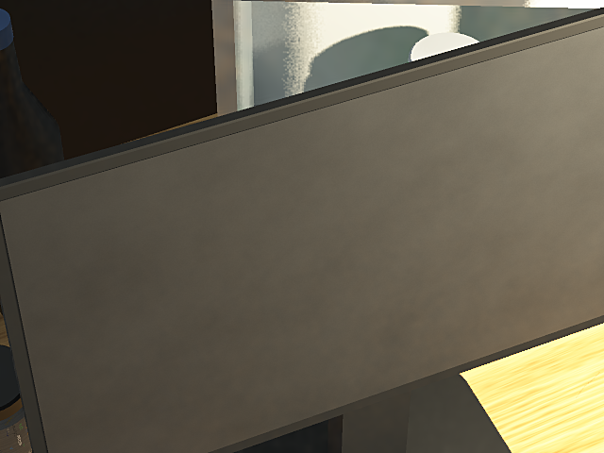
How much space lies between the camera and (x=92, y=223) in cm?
87.3

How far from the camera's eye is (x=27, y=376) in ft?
3.086

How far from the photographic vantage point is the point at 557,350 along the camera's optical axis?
1299 millimetres

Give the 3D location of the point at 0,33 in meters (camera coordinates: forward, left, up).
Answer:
(1.117, 0.217, 0.139)

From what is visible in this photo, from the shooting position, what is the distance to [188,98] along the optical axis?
5.300 ft

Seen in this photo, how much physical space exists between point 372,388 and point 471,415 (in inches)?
6.63

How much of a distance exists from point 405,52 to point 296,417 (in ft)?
1.526

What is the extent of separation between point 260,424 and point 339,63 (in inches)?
18.66

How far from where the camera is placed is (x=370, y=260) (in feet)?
3.275

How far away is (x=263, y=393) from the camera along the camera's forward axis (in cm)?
105.1

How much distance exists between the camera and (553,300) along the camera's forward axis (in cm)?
111.7

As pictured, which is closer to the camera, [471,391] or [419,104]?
[419,104]

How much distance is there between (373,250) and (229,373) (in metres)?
0.126

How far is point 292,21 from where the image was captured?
141.1cm

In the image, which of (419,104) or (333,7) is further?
(333,7)

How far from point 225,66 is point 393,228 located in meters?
0.281

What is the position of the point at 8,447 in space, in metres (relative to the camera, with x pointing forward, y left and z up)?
(1.150, 0.218, -0.164)

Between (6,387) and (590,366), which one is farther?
(590,366)

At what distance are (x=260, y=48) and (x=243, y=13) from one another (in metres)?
0.154

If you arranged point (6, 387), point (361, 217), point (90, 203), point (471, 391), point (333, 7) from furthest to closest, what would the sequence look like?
point (333, 7) → point (471, 391) → point (6, 387) → point (361, 217) → point (90, 203)

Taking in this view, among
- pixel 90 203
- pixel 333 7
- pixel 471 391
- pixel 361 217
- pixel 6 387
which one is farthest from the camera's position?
pixel 333 7

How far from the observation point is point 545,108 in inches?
37.98

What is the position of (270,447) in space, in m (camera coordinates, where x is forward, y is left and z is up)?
(1.219, 0.025, -0.174)
